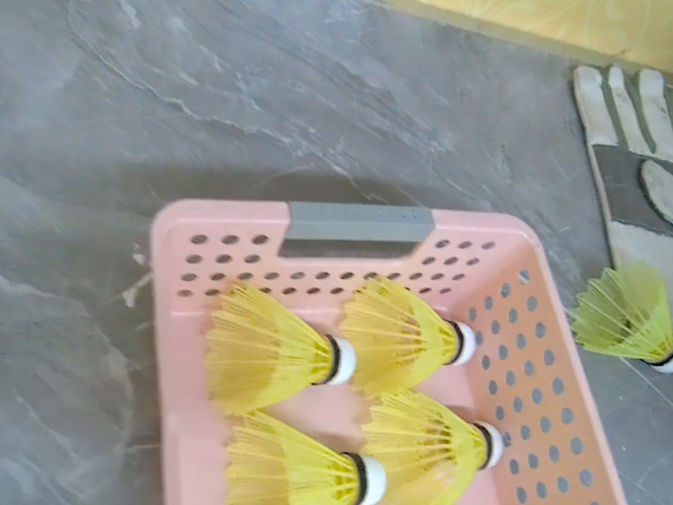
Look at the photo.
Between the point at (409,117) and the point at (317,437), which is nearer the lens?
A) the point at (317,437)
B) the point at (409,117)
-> A
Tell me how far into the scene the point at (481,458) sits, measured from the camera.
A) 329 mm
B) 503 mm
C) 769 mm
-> A
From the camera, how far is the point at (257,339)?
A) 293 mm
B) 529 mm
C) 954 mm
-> A
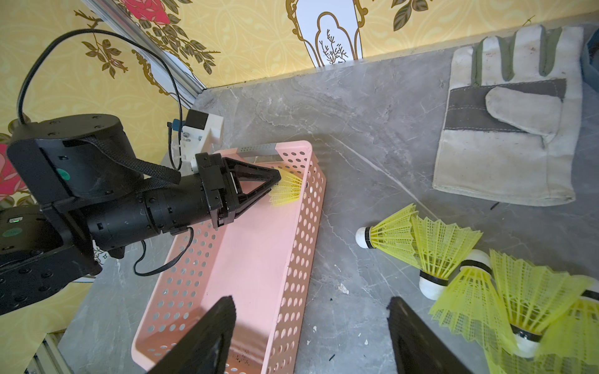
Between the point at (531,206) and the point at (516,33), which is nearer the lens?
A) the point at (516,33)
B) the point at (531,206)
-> B
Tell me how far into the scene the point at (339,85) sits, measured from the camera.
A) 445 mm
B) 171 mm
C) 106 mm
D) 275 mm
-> A
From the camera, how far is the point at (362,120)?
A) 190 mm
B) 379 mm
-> B
